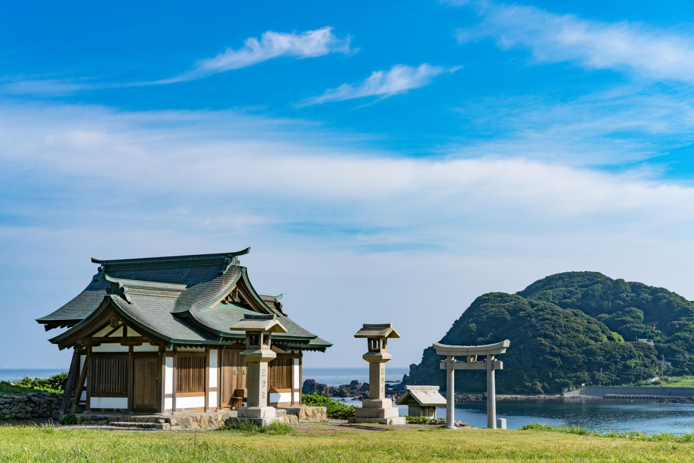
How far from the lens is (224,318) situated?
88.1 feet

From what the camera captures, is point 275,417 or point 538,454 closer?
point 538,454

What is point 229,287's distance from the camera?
2781 centimetres

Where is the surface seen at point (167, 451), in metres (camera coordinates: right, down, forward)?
(-3.99, 4.88, 14.55)

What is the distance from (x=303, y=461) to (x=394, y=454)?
2864 mm

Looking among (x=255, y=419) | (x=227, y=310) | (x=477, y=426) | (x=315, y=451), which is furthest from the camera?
(x=477, y=426)

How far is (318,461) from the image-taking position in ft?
44.4

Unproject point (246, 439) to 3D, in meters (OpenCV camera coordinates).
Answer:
(-2.83, 5.84, 18.44)

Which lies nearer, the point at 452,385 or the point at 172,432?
the point at 172,432

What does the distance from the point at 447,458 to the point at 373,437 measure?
4958 millimetres

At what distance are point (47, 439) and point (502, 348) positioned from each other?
1732 cm

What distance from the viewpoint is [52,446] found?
47.5 ft

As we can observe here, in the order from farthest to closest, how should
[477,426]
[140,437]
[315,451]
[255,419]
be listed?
[477,426] > [255,419] > [140,437] > [315,451]

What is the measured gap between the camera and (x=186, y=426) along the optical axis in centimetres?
2305

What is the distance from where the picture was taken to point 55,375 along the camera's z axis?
1353 inches

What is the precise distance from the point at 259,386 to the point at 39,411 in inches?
438

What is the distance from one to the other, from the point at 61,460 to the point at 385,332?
51.4 feet

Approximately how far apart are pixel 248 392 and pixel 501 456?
9918mm

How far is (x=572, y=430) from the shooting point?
893 inches

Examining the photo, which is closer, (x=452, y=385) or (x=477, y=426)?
(x=452, y=385)

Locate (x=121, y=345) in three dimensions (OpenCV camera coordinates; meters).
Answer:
(-8.50, 4.30, 24.69)

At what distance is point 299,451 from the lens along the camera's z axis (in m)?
15.2

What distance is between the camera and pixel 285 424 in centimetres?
2175
